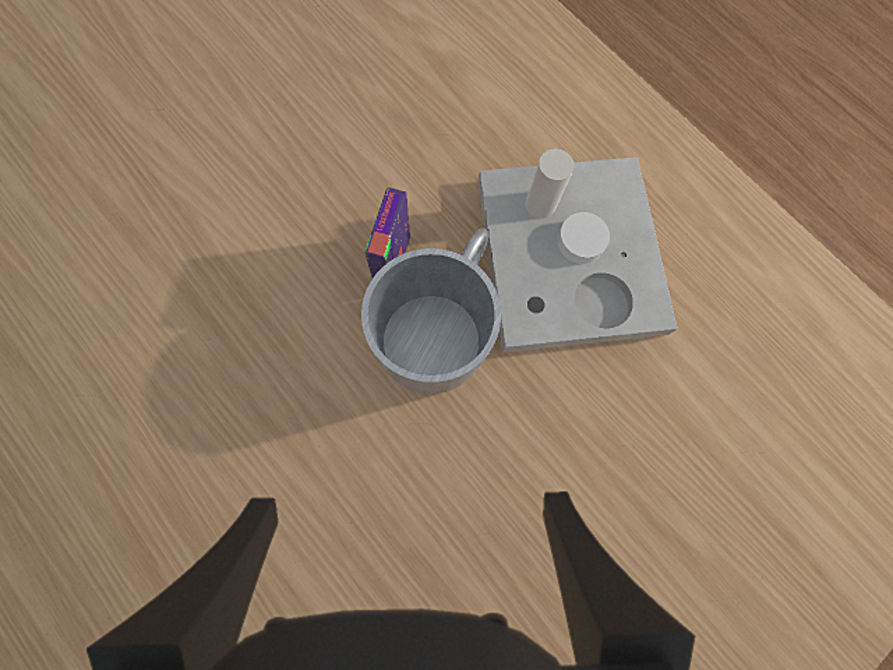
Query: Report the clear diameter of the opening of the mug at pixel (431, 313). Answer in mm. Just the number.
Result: 89
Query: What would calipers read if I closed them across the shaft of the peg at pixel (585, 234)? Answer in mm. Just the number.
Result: 41
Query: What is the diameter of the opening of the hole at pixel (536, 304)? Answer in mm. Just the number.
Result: 15
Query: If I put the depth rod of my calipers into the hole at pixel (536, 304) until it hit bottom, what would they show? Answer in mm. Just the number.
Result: 15
